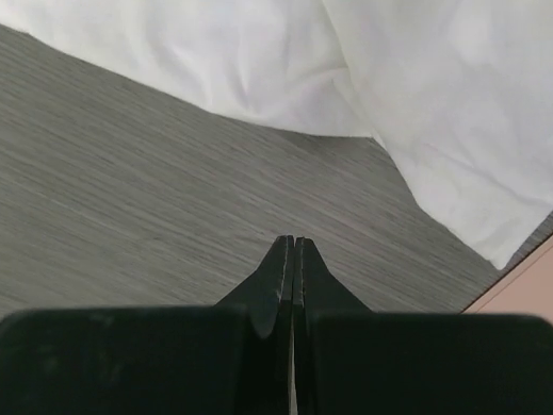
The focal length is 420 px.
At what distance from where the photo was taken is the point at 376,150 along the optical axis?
0.173 meters

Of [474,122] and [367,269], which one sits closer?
[474,122]

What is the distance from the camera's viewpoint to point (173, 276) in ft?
0.746

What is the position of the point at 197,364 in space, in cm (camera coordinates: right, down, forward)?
(-0.6, 1.2, 3.3)

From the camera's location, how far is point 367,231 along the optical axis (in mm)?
198

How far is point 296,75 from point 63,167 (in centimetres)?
11.6

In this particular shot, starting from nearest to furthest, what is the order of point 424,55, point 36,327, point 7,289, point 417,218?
point 36,327 < point 424,55 < point 417,218 < point 7,289

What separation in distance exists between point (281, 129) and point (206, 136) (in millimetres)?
32

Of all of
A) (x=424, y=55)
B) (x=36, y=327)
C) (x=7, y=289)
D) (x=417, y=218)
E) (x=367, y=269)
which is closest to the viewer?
(x=36, y=327)

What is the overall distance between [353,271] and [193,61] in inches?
4.98

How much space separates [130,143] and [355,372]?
171mm

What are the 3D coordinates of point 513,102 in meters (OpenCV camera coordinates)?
(0.086, -0.038, 0.144)

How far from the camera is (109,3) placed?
0.482 feet

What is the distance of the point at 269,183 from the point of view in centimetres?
18.8

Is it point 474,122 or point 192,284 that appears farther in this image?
point 192,284

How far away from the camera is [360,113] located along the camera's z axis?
159 millimetres

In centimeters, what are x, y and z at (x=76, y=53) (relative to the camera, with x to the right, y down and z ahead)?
(-7.4, -5.7, 15.7)

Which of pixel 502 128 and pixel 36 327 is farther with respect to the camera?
pixel 502 128

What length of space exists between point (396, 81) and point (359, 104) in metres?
0.017

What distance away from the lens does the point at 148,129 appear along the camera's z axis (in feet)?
0.584

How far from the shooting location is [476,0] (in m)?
0.125

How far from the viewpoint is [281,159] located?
0.180m

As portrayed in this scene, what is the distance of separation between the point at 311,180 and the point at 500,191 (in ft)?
0.251
